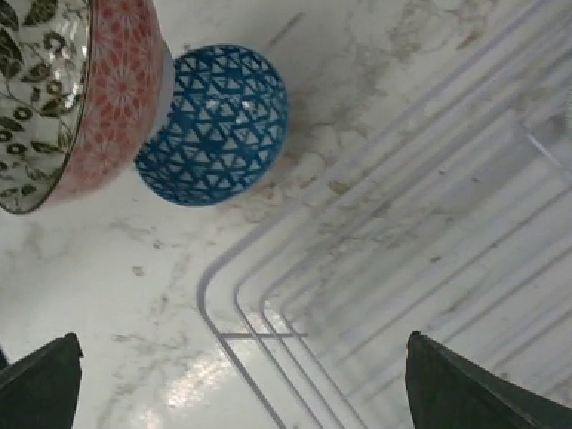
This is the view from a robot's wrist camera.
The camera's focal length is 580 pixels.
I need to line up with the dish rack at x=563, y=270. How far sideways?
A) 19.7 cm right B) 19.7 cm left
-> A
What forward distance along the tool axis separates the fingertips from the dish rack at x=563, y=270?
A) 24.6 cm B) 15.0 cm C) 5.5 cm D) 9.1 cm
-> B
